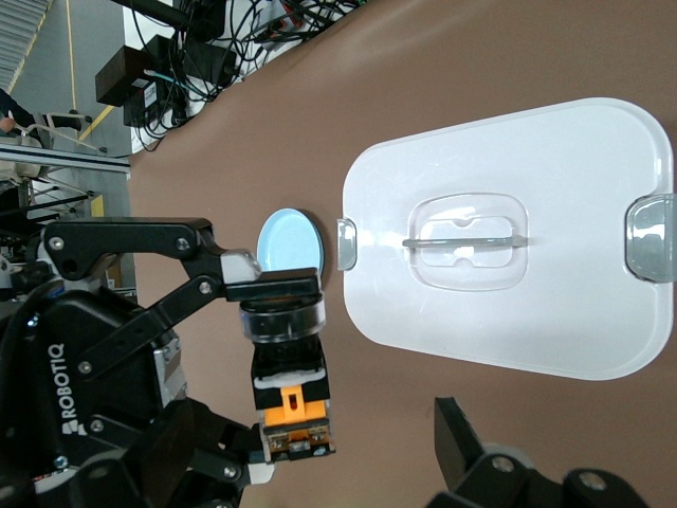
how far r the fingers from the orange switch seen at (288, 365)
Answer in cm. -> 1.9 centimetres
